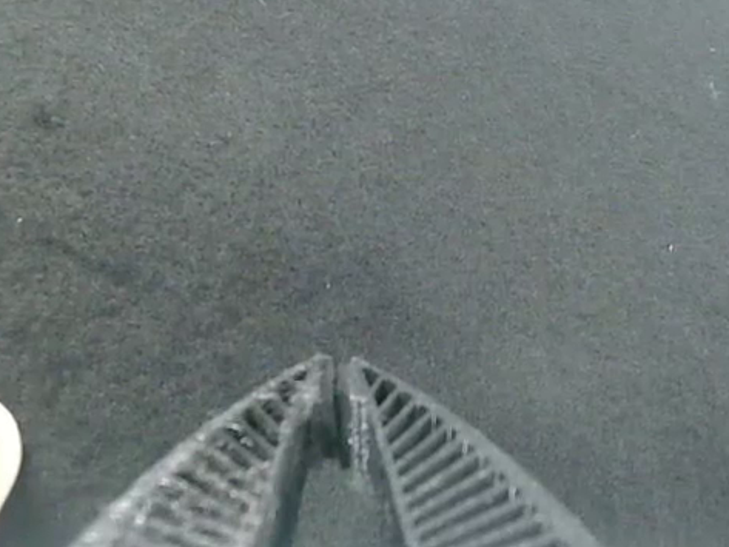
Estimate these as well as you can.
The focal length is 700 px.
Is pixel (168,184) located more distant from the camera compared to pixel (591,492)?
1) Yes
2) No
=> 1
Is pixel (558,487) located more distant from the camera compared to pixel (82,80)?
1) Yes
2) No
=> 2
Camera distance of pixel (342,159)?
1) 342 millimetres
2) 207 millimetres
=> 2
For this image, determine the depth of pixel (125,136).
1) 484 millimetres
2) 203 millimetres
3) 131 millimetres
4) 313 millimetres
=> 2
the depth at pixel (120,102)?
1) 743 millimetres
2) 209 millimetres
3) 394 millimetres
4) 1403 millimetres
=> 2
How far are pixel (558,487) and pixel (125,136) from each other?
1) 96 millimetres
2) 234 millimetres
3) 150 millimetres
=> 3
